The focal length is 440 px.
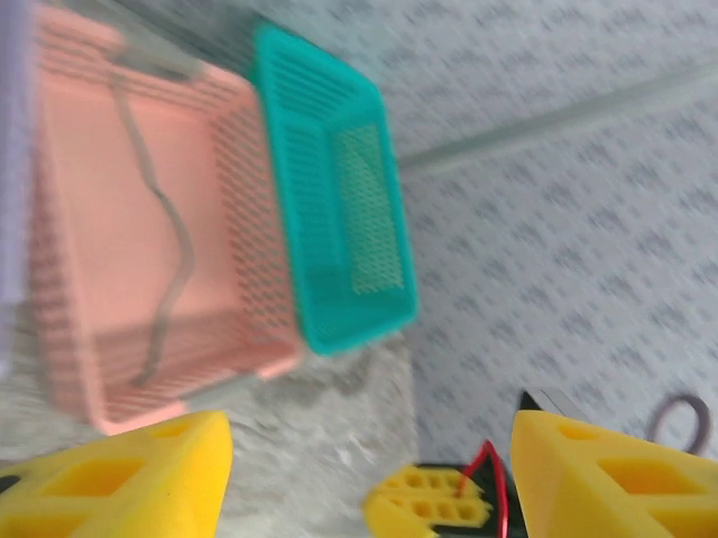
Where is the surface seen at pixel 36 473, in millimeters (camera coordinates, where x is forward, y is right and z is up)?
(66, -50, -31)

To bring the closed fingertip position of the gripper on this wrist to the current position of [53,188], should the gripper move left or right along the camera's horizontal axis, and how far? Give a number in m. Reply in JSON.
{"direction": "left", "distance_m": 0.201}

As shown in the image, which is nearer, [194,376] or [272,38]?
[194,376]

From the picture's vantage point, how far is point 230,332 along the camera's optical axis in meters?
0.479

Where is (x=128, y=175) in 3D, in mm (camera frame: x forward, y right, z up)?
(408, -220, 88)

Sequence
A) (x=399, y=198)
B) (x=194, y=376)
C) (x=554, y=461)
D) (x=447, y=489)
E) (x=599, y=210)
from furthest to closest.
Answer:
(x=599, y=210) > (x=399, y=198) > (x=194, y=376) > (x=447, y=489) > (x=554, y=461)

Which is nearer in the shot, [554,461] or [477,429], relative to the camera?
[554,461]

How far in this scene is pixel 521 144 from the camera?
817 mm

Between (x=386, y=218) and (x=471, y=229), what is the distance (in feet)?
0.889

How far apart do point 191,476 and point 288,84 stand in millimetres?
553

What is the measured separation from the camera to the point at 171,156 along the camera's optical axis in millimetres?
450

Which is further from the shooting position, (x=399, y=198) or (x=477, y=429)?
(x=477, y=429)

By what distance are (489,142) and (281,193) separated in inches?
21.09

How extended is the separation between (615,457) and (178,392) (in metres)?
0.354

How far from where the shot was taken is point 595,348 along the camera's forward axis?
0.731 m

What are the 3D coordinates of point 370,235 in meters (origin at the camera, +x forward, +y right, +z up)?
(0.668, 0.010, 0.051)

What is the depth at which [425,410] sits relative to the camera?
2.898 feet

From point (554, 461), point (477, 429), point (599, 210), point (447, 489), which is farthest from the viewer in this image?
point (477, 429)

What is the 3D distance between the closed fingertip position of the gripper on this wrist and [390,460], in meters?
0.695

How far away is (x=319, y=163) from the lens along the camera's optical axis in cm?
67.0

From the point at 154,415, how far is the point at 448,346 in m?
0.642

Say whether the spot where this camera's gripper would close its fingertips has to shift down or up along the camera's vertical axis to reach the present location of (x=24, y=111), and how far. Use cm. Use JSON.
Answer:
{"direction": "up", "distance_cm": 13.4}

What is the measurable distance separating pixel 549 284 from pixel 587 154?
0.235 metres

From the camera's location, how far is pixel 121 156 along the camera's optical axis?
40.4cm

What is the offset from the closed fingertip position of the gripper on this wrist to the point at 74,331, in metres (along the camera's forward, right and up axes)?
(0.190, -0.189, -0.005)

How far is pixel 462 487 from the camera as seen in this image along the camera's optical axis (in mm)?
243

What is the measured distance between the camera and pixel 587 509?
0.063 metres
